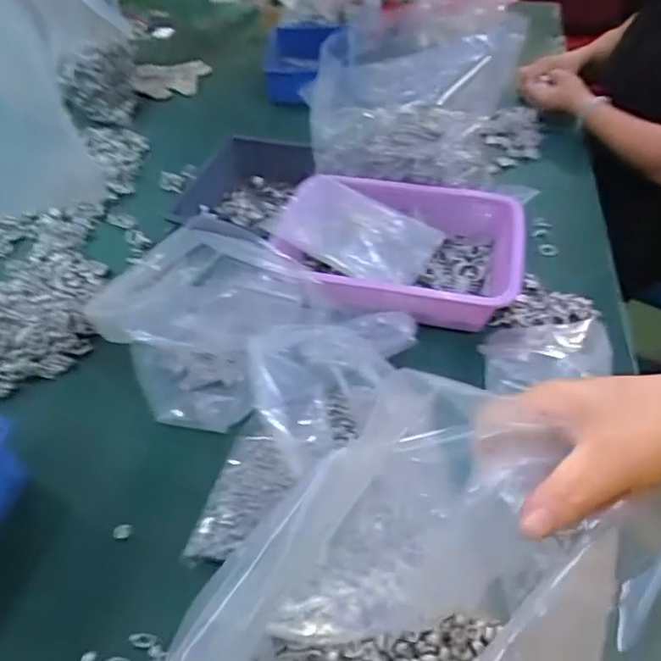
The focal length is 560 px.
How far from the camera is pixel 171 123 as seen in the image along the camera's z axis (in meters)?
1.13

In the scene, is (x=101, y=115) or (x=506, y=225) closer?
(x=506, y=225)

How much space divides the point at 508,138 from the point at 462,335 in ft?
1.48

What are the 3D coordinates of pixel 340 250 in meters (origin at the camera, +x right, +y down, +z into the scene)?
(0.012, -0.102, 0.718)

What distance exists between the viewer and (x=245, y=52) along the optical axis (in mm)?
1335

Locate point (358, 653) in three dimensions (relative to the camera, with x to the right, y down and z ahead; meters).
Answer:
(0.018, 0.216, 0.377)

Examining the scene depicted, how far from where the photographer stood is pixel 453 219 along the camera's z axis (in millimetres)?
762

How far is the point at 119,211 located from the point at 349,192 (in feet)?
1.21

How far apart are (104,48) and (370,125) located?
0.59m

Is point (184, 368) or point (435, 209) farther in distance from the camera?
point (435, 209)

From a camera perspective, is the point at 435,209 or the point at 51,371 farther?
the point at 435,209

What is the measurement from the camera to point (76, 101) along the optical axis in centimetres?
104.7

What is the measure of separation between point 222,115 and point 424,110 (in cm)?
54.2

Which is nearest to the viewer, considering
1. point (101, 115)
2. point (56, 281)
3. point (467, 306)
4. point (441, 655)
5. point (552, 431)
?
point (552, 431)

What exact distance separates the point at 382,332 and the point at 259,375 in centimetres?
15.7

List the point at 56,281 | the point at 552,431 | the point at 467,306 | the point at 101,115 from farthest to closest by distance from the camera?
1. the point at 101,115
2. the point at 56,281
3. the point at 467,306
4. the point at 552,431

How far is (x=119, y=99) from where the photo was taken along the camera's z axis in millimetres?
1086

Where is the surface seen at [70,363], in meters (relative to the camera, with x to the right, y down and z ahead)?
(-0.309, 0.039, 0.672)

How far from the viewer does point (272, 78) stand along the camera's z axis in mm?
1089

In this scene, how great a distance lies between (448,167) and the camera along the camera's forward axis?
2.470 feet

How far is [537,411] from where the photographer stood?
28.3 centimetres

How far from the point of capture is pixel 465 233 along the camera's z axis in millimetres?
767

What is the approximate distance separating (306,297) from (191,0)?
1.04 metres
